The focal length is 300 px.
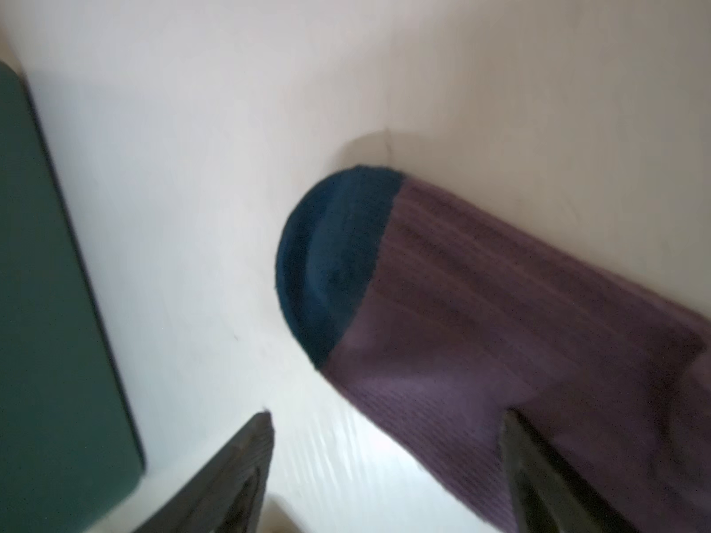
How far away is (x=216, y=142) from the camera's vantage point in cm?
14.4

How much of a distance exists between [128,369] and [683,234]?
0.291 metres

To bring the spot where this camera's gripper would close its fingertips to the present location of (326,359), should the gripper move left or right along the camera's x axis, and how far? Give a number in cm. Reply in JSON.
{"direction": "left", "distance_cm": 1.9}

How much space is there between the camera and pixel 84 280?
0.717 ft

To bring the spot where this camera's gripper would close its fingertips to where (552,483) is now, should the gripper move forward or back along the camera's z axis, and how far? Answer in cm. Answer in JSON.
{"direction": "back", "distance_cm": 3.4}

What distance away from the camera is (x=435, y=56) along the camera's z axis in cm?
9.0

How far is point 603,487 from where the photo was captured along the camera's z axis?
7.8 centimetres

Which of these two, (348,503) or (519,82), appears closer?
(519,82)

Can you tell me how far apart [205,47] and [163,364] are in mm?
167

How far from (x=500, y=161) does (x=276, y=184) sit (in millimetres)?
89

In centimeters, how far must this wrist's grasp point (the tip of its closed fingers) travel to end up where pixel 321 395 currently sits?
5.0

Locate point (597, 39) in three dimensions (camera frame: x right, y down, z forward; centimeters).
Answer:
(6.2, -5.5, 7.0)

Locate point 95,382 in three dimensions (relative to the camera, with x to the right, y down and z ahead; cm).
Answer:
(-16.4, 6.9, 21.1)

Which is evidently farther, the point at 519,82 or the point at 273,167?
the point at 273,167

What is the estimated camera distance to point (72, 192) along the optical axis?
21.9cm

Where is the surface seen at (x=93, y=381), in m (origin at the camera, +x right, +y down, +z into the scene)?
(-0.164, 0.068, 0.210)

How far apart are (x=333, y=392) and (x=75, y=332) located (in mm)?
180

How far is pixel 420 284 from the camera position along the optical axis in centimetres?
9.4

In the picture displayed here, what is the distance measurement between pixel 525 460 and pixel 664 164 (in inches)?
3.10

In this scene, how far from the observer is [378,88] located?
10.1cm

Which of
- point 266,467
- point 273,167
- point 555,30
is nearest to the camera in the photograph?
point 555,30

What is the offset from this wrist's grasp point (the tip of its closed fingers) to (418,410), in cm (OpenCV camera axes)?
(1.3, -0.3, 0.6)

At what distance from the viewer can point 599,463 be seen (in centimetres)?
7.7

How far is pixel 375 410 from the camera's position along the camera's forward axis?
0.356 ft

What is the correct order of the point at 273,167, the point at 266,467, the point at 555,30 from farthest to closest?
the point at 273,167
the point at 266,467
the point at 555,30

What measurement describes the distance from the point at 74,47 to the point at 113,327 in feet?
0.527
